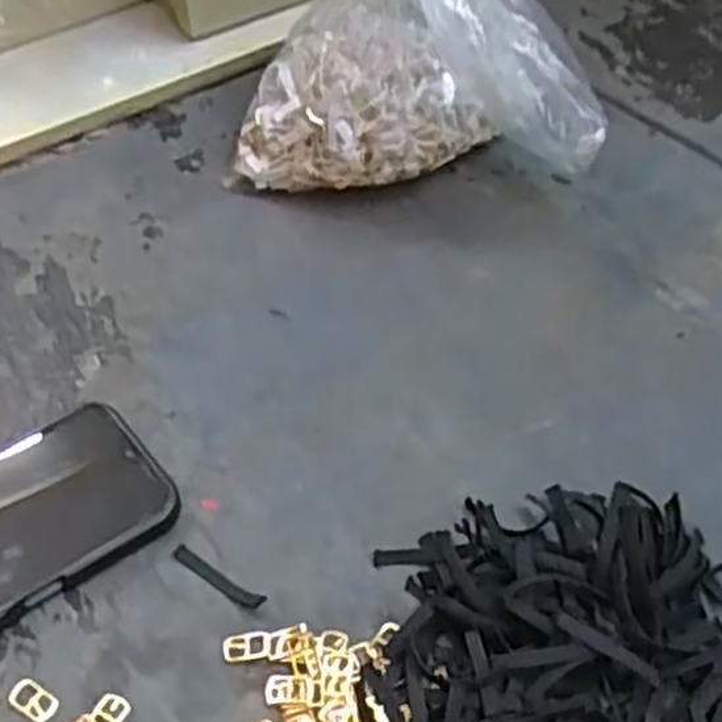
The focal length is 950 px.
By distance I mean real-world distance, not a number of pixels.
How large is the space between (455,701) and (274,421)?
0.16 m

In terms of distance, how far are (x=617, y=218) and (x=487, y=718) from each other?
299mm

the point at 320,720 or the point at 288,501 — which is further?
the point at 288,501

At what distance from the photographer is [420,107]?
0.52 meters

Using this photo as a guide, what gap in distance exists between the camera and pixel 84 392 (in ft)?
1.49

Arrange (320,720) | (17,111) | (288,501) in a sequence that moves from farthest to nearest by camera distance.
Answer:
(17,111) > (288,501) > (320,720)

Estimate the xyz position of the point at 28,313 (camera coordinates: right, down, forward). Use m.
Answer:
(-0.171, -0.023, 0.489)

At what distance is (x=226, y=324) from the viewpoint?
48.3cm

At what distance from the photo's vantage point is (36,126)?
56.5 centimetres

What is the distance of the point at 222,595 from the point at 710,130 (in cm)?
38.8

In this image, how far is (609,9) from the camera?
25.72 inches

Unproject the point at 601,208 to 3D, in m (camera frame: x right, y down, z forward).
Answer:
(0.128, -0.079, 0.532)

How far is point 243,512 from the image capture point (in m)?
0.41

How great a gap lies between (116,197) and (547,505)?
307 millimetres

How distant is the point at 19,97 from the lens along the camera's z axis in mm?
603

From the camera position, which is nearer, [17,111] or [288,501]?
[288,501]

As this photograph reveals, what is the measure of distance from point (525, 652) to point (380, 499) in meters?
0.10

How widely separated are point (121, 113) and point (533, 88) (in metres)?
0.25

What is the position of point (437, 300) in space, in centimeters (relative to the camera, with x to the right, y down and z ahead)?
(3.7, -2.8, 47.8)

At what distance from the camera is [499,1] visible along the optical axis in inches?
19.22

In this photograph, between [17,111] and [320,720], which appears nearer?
[320,720]

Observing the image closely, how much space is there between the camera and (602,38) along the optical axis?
63.1 centimetres

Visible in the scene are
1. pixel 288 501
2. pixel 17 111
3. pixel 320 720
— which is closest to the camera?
pixel 320 720
